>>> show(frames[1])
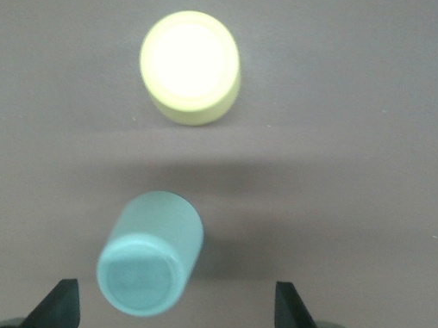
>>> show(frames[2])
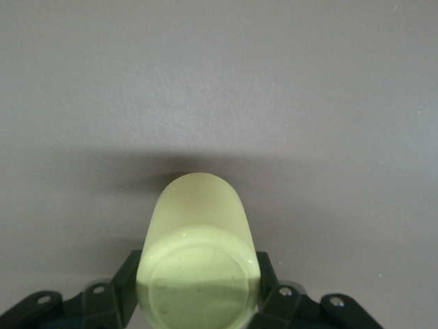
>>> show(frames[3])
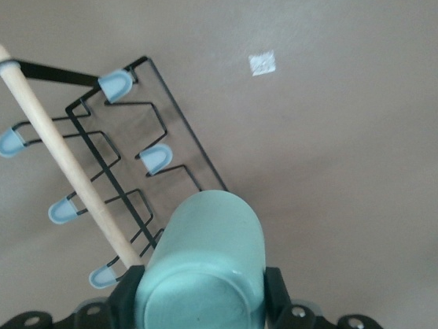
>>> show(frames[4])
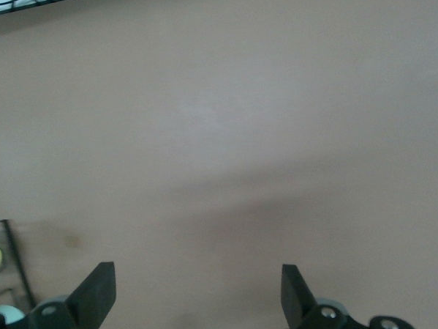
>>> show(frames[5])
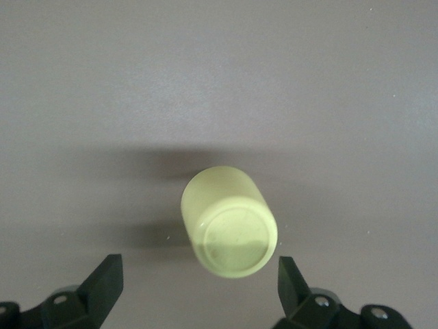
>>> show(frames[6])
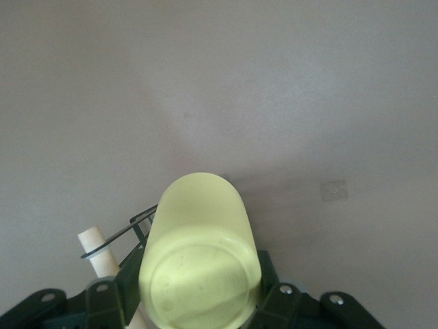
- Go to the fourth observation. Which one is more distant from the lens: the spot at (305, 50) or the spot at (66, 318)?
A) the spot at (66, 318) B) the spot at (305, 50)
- B) the spot at (305, 50)
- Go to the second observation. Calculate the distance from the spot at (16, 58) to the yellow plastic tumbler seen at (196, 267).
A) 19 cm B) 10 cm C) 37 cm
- A) 19 cm
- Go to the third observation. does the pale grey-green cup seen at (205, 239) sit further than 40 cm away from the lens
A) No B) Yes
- A) No
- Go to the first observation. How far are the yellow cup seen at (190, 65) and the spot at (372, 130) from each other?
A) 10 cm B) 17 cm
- B) 17 cm
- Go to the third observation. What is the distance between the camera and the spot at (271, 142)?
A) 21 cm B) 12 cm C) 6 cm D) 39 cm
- D) 39 cm
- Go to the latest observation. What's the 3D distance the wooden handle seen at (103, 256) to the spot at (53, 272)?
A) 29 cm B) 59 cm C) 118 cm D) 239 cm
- A) 29 cm
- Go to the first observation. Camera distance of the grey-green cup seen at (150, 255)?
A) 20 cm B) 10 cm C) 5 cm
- A) 20 cm
